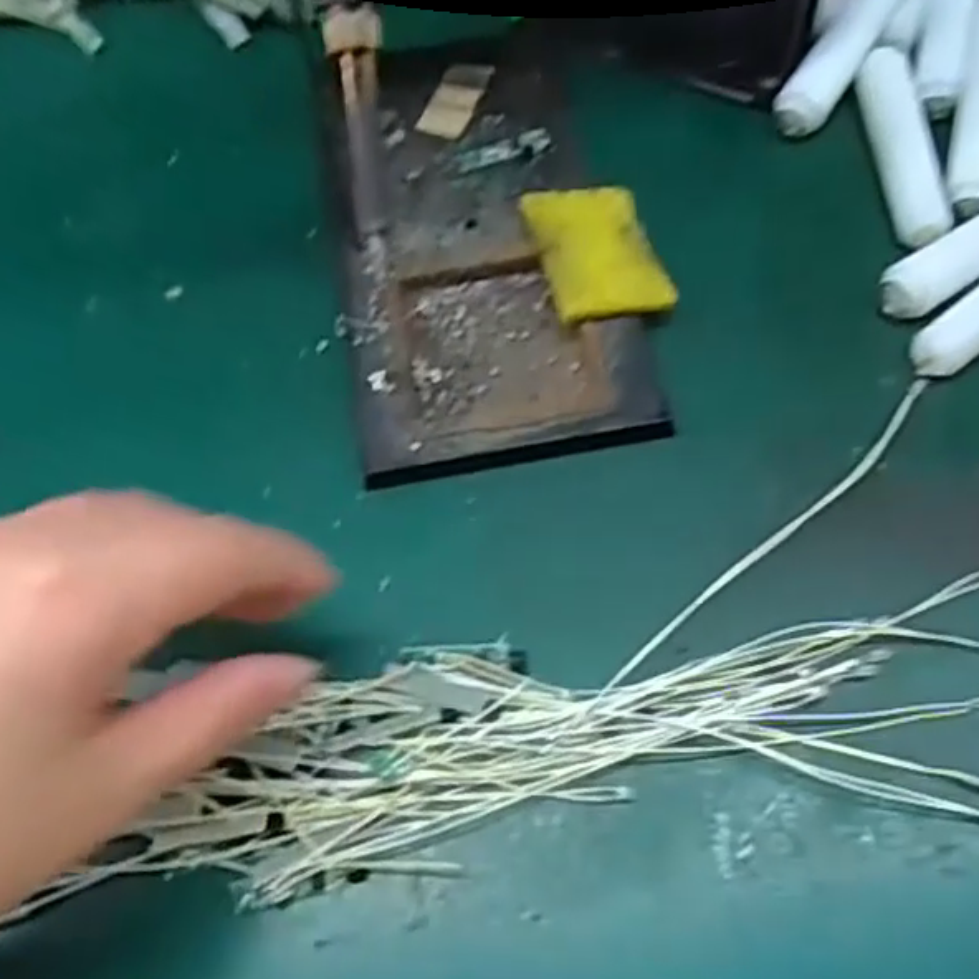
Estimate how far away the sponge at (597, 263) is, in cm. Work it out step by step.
Endpoints: (520, 198), (675, 304)
Real size: about 6.6 cm
Size in pixels = sqrt((675 - 520)^2 + (304 - 198)^2) = 188 px
Focal length: about 990 px
Depth = focal length * real size / size in pixels = 990 * 6.6 / 188 = 34.8 cm
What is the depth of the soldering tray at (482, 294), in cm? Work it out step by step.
Endpoints: (445, 45), (519, 463)
Real size: about 15.7 cm
Size in pixels = sqrt((519 - 445)^2 + (463 - 45)^2) = 424 px
Depth = focal length * real size / size in pixels = 990 * 15.7 / 424 = 36.7 cm
